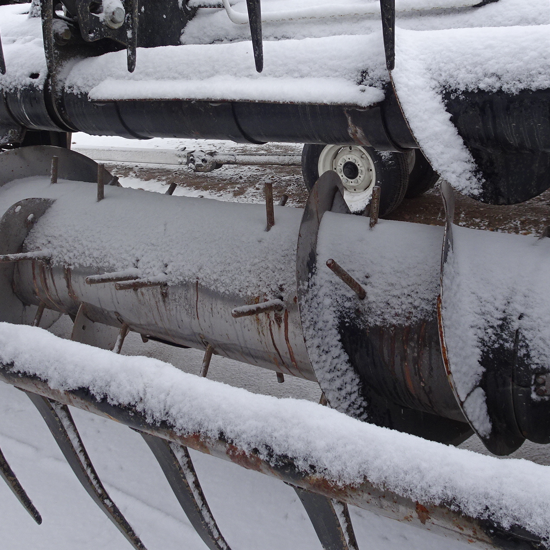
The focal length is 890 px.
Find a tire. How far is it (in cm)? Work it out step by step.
Location: (360, 173)
Edges: (303, 156), (407, 188)
Size in the image = sqrt((407 - 303)^2 + (188 - 156)^2) = 109 px
Physical size ≈ 55.0 cm
Distance = focal length * physical size / size in the image = 890 * 55.0 / 109 = 449.1 cm
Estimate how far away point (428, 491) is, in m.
1.920
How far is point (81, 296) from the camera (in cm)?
366.6
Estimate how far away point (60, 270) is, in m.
3.669
